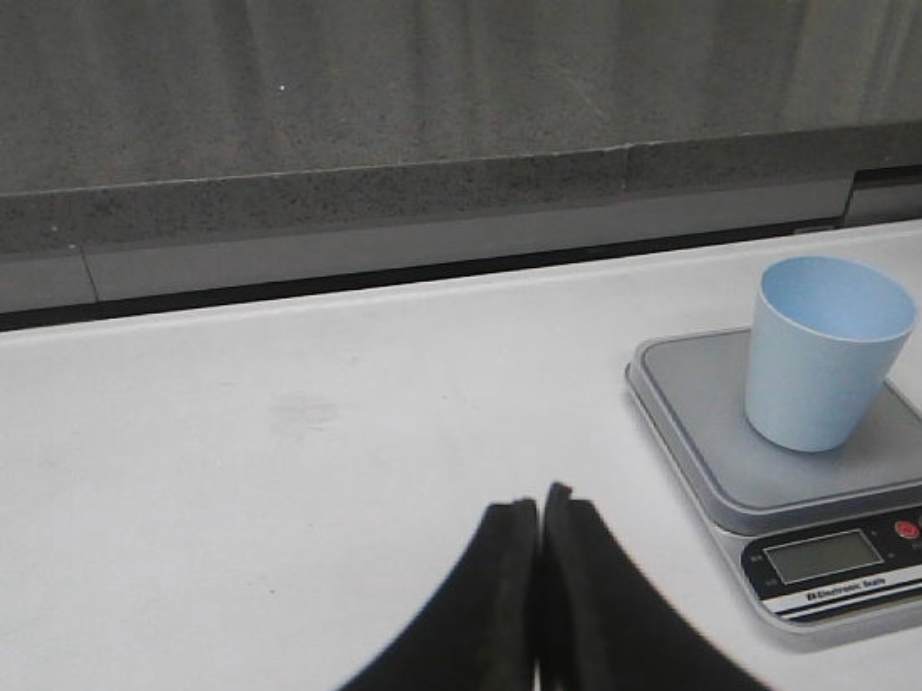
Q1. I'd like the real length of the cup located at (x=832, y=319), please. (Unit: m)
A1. Roughly 0.103 m.

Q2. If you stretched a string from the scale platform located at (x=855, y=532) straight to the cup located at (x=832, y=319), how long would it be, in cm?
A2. Roughly 11.2 cm.

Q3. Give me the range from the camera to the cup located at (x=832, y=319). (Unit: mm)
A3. Roughly 441 mm.

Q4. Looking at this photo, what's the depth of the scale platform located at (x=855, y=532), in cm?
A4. Roughly 41.4 cm.

